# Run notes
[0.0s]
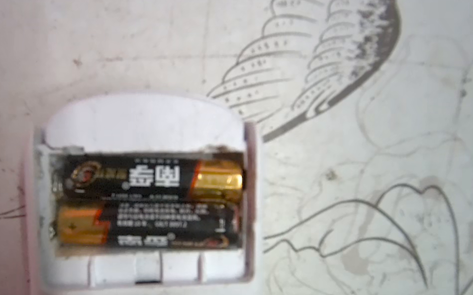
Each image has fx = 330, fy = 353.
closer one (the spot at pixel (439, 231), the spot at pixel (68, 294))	the spot at pixel (68, 294)
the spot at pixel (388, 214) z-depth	10.9 cm
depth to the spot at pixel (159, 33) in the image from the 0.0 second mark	9.4 cm
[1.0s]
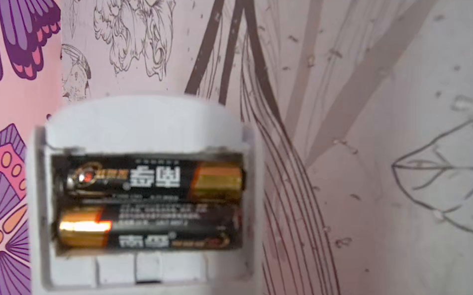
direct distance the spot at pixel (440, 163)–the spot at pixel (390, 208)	1.8 cm
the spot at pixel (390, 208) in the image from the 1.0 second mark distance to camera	12.4 cm
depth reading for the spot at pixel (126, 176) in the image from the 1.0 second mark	7.7 cm
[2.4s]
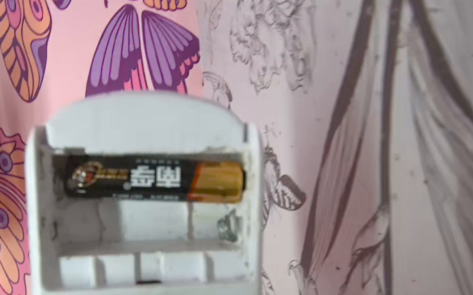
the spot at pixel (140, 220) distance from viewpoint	8.1 cm
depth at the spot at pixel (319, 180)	21.5 cm
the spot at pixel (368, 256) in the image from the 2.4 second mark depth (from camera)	18.3 cm
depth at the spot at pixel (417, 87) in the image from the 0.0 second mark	11.3 cm
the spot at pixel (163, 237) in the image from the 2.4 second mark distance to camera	8.3 cm
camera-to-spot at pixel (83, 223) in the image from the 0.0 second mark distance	7.3 cm
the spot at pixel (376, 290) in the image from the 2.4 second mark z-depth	18.0 cm
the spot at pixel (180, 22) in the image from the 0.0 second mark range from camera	9.6 cm
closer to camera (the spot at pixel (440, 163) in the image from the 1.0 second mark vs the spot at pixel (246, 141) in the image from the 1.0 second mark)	the spot at pixel (246, 141) in the image from the 1.0 second mark
